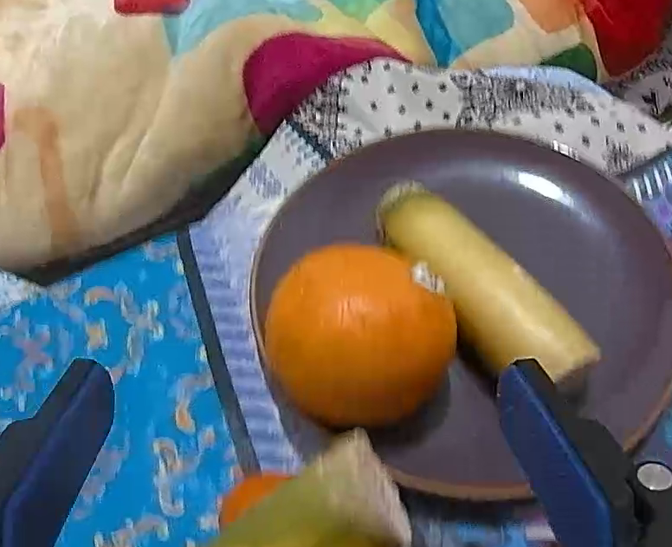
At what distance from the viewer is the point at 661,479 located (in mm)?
69

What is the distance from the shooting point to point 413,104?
14.99 inches

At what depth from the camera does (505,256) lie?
209 millimetres

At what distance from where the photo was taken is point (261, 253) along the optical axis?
0.236 metres

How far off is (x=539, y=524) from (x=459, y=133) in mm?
200

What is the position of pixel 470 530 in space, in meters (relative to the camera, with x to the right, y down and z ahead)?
(0.050, 0.095, 0.176)

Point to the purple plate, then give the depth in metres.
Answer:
[581, 217], 0.248 metres

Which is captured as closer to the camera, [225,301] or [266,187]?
[225,301]

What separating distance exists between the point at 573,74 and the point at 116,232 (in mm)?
471

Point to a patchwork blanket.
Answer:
[305, 8]

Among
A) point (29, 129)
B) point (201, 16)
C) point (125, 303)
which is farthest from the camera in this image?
point (201, 16)

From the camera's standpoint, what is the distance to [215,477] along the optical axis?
19.4 cm

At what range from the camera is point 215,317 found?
23.9cm

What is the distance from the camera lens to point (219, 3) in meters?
0.419

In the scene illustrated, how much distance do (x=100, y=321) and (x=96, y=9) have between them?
38.3 centimetres

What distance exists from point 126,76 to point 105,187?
10.5 cm

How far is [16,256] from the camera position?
15.12 inches

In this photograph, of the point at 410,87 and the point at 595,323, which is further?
the point at 410,87

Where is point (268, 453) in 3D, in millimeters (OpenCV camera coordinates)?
(-25, 71, 200)
